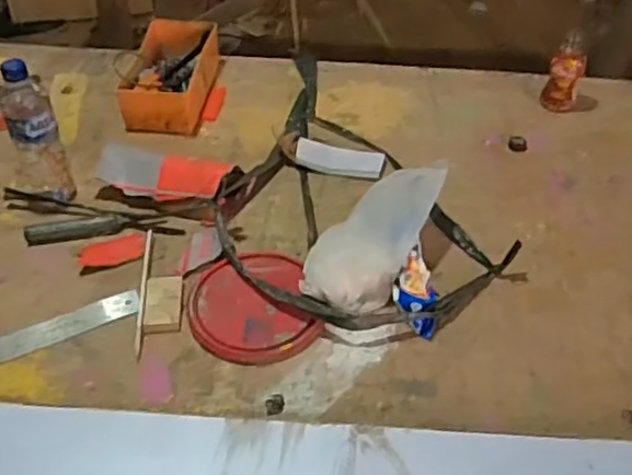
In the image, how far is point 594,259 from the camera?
1.031 meters

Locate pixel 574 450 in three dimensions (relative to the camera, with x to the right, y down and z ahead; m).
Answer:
(0.279, 0.230, 0.759)

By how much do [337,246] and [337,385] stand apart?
0.614 feet

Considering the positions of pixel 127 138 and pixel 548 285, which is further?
pixel 127 138

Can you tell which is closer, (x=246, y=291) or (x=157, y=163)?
(x=246, y=291)

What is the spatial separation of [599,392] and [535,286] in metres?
0.181

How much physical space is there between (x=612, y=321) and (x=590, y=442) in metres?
0.220

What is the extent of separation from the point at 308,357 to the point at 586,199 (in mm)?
542

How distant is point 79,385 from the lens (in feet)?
2.828

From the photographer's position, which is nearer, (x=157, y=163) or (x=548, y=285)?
(x=548, y=285)

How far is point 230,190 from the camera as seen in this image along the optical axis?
110.4 centimetres

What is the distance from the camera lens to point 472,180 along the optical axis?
45.61 inches

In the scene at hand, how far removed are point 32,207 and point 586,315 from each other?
822 millimetres

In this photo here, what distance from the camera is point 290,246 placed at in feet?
3.375

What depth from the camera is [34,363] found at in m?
0.899

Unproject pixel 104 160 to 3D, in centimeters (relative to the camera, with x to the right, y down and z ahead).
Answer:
(-32.3, -11.9, 109.7)

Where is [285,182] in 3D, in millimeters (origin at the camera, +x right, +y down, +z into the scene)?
(-49, -89, 1144)

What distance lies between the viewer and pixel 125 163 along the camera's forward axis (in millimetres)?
1094

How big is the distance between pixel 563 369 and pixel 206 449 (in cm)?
44.2

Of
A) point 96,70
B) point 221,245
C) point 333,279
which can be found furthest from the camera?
point 96,70

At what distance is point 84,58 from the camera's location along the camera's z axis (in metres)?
1.420

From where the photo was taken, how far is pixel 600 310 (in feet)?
3.107

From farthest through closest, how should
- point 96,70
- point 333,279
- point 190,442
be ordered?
1. point 96,70
2. point 333,279
3. point 190,442
